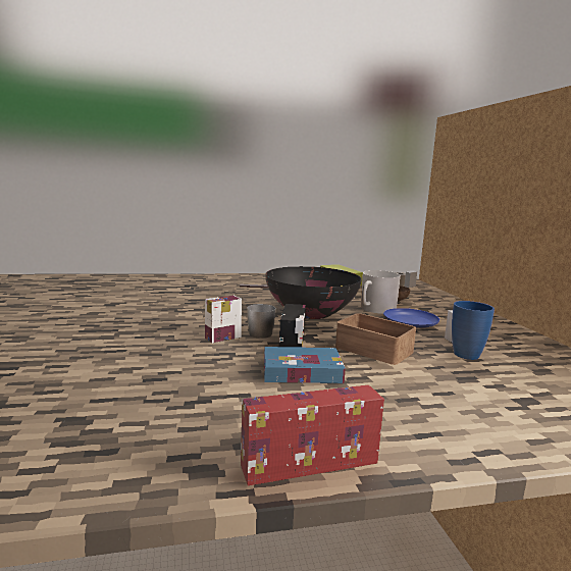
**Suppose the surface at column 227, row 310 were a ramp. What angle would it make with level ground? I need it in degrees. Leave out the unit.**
90

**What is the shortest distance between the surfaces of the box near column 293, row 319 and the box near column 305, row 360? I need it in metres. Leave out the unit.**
0.03

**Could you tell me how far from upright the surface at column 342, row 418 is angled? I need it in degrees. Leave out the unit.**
0

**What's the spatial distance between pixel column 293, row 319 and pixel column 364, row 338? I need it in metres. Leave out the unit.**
0.14

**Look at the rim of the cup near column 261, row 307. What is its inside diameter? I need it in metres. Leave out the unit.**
0.06

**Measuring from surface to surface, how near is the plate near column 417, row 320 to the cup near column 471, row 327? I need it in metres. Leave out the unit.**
0.11

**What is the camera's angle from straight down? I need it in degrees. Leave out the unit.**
77

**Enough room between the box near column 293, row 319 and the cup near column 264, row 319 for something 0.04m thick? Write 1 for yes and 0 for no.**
0

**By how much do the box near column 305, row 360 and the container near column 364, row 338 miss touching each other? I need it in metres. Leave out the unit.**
0.06

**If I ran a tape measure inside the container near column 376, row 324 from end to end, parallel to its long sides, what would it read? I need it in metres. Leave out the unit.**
0.13

